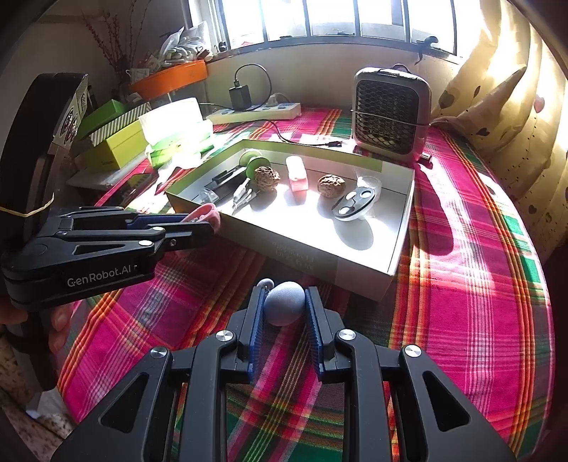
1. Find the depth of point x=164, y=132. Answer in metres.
0.35 metres
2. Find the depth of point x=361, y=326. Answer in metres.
0.14 metres
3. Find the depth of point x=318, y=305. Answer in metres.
0.10 metres
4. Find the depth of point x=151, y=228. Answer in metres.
0.12 metres
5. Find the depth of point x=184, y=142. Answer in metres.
0.36 metres
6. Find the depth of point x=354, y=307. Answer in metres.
0.15 metres
